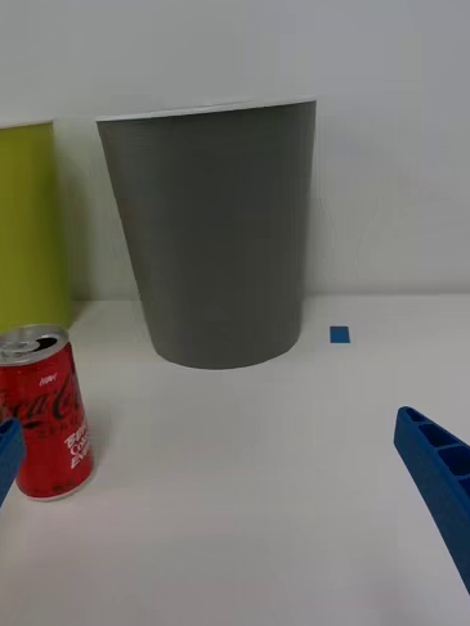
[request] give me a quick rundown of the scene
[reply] A white surface against a pale wall holds a dark gray bin, part of a yellow-green bin and a red soda can. There's also a small blue square to the right of the gray bin. Blue gripper fingers show at the left and right edges.
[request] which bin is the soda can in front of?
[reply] The soda can is in front of the yellow-green bin.
[request] What's the spatial distance between the spot at (244, 30) and the can @ (39, 413)?
[reply] 42.7 cm
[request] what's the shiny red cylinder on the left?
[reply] It's a Coca-Cola Zero can.
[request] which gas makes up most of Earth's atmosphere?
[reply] Nitrogen
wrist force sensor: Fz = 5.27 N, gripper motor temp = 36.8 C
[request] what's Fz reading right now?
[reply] 5.27 N
